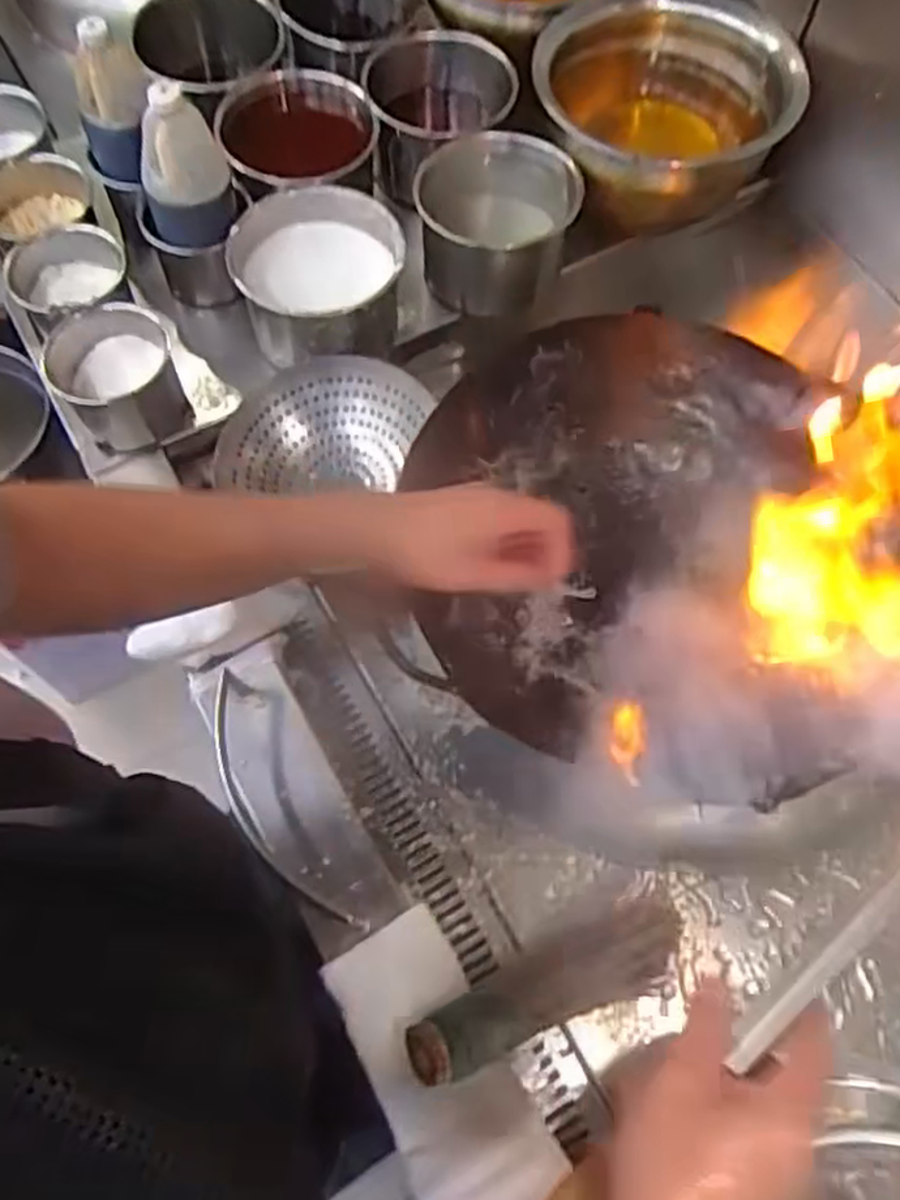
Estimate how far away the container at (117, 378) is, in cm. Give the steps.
Edge pixels: (90, 308), (138, 452)
Real span ≈ 15.3 cm
Span in pixels = √((138 − 90)² + (452 − 308)²) = 152 px
Focal length ≈ 860 px
Distance from the camera = focal length × real span ÷ span in pixels = 860 × 15.3 ÷ 152 = 86.6 cm
